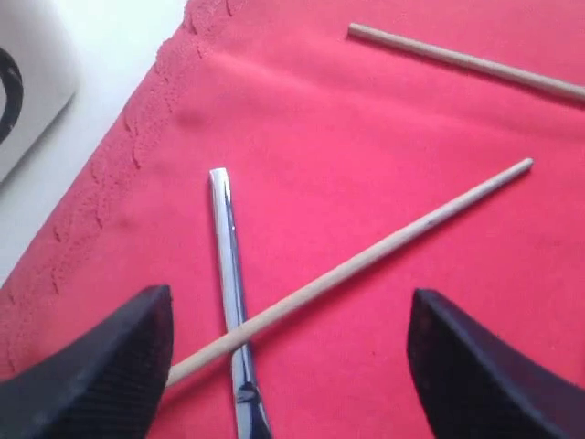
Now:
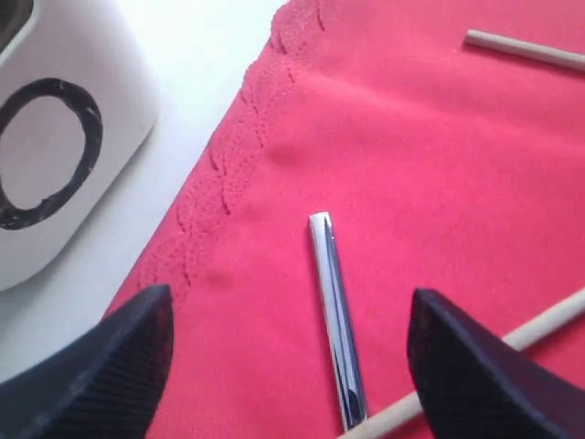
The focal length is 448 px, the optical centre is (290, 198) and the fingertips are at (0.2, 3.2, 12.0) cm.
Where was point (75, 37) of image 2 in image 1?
out of view
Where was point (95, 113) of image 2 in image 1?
[16, 75]
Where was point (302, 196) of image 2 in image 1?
[204, 154]
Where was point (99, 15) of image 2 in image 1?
out of view
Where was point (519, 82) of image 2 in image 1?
[387, 66]
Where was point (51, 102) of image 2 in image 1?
out of view
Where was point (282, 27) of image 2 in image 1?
[194, 11]
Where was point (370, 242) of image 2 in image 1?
[260, 192]
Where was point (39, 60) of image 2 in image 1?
out of view
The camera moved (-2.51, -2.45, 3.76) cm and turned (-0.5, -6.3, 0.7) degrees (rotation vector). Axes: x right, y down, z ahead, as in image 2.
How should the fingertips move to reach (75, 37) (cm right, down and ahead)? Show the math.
Match in image 1: out of view, so can't triangulate
Depth ≈ 17.4 cm
Right of the camera ≈ -8.2 cm
Down from the camera ≈ -6.2 cm
From the fingertips = (right, down, depth) - fingertips = (-8.2, -6.2, 17.4) - (0.2, 3.2, 12.0) = (-8.4, -9.4, 5.4) cm
Would closing now pinch that exact spot? no
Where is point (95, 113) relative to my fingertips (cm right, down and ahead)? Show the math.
Match in image 1: (16, 75)
Lens distortion: small
Corrected for the turn = (16, 75) rotated by (0.5, 6.3, -0.7) degrees = (78, 81)
Shift in y = 81 - 113 = -32 px
Pixels from centre = 81 - 198 = -117 px
Depth = (focal length × move down - pixels from centre × move ahead) / shift = (448 × (-2.45) - (-117) × 3.76) / (-32) = (-1097.6 - (-439.92)) / (-32) = -657.68 / (-32) = 20.6 cm
Right of the camera = (x - centre x) × depth / focal length = (95 - 290) × 20.6 / 448 = -9.0 cm
Down from the camera = (y - centre y) × depth / focal length = (113 - 198) × 20.6 / 448 = -3.9 cm
From the fingertips = (right, down, depth) - fingertips = (-9.0, -3.9, 20.6) - (0.2, 3.2, 12.0) = (-9.2, -7.1, 8.6) cm
Would closing now pinch that exact spot? no
